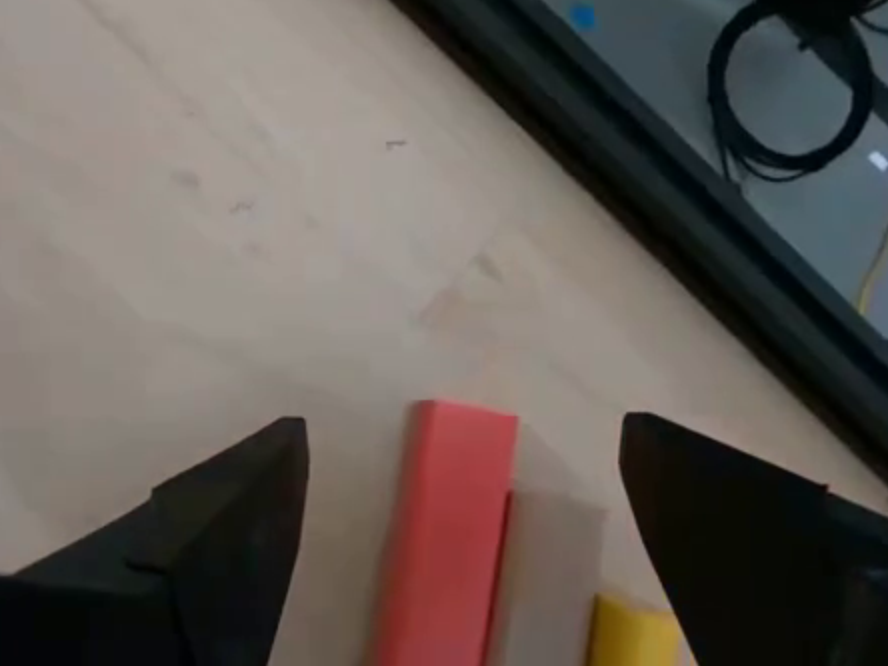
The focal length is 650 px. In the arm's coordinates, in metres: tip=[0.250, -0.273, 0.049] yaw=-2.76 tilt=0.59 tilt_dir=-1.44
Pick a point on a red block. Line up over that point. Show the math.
Red block: at (443, 539)
Spot straight below the gripper: (414, 450)
Gap right in the image ≈ 0.007 m
Gap up in the image ≈ -0.020 m
Image right, in the arm's axes = (cos(yaw), sin(yaw)) = (cos(-2.76), sin(-2.76)) = (-0.928, -0.372)
Image up, in the arm's axes = (-sin(yaw), cos(yaw)) = (0.372, -0.928)
Move = gap right × image right + gap up × image up = 0.007 × (-0.928, -0.372) + (-0.020) × (0.372, -0.928) = (-0.014, 0.016) m
Target = tip + move = (0.250, -0.273) + (-0.014, 0.016) = (0.236, -0.257) m
Distance to move = √((-0.014)² + 0.016²) = 0.021 m
Lined up before moving (within 0.02 m)? 0.021 ≥ 0.02, so no
